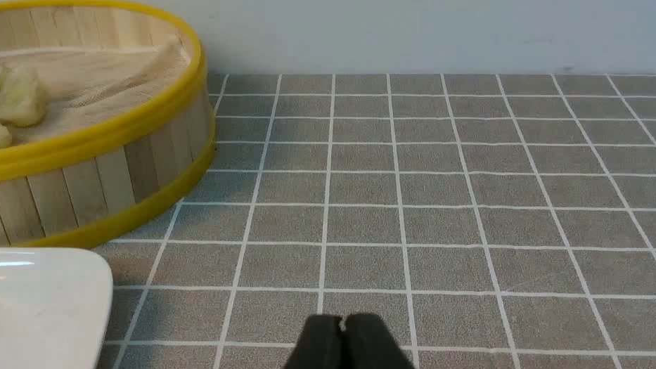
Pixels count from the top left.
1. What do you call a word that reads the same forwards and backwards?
It is called a palindrome.
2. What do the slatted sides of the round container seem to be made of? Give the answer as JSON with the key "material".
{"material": "wood or bamboo"}
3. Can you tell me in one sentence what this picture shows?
A dark gripper tip points over a grey surface with a white grid, with a yellow-rimmed round basket and part of a white dish at the left.
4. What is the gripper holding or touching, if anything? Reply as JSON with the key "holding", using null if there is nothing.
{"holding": null}
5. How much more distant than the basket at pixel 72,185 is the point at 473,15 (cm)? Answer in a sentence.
The point at 473,15 is farther by 20.8 centimeters.
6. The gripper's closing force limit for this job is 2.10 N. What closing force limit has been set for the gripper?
The closing force limit is 2.10 N.
